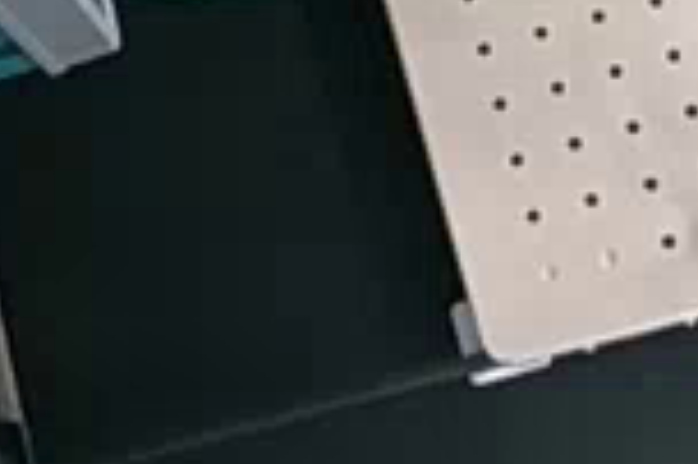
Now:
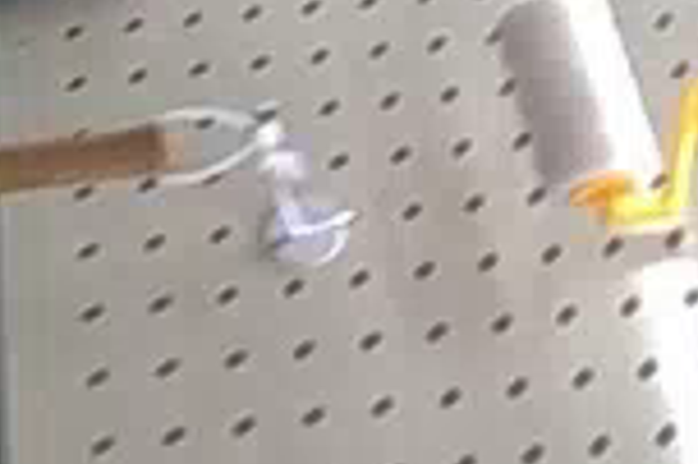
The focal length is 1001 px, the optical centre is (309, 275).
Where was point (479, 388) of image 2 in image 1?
out of view
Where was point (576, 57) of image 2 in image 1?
out of view
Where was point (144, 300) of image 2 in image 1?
out of view
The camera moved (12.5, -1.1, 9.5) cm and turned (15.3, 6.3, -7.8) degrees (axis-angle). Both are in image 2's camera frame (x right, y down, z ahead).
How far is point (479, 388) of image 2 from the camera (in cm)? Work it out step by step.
Same point in image 1: out of view, so can't triangulate
Depth ≈ 42.3 cm
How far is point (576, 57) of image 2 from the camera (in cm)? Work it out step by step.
Same point in image 1: out of view, so can't triangulate
Depth ≈ 36.2 cm
